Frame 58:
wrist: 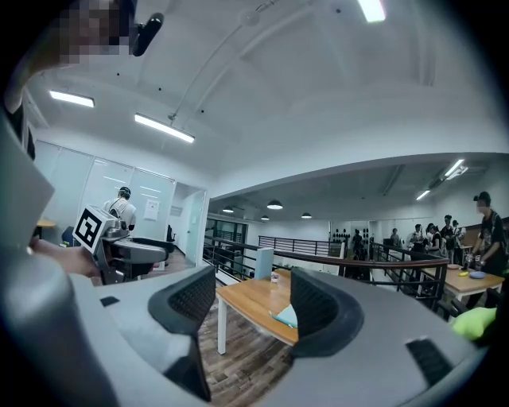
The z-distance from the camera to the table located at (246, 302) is 2.3 ft.
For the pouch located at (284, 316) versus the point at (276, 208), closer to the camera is the pouch located at (284, 316).
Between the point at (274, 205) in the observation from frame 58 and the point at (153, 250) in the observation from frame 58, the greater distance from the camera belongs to the point at (274, 205) in the observation from frame 58.
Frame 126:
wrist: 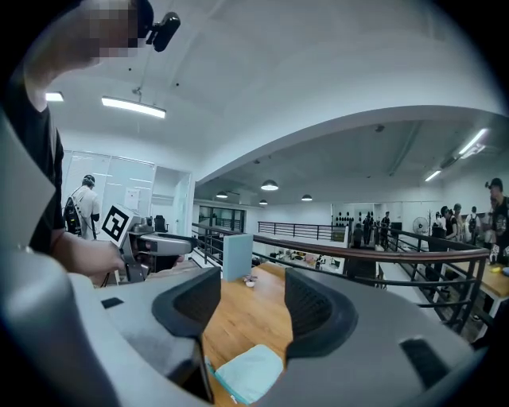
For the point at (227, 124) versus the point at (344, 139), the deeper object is the point at (344, 139).
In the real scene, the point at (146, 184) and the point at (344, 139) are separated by 17.1 ft, point to point.
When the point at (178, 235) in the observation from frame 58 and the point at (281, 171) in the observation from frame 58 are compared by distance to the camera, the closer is the point at (281, 171) in the observation from frame 58.
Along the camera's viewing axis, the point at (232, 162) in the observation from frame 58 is 10.3 ft out.
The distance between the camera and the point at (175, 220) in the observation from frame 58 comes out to 17.2 ft.
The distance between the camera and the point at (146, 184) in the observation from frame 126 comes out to 7.2 ft.
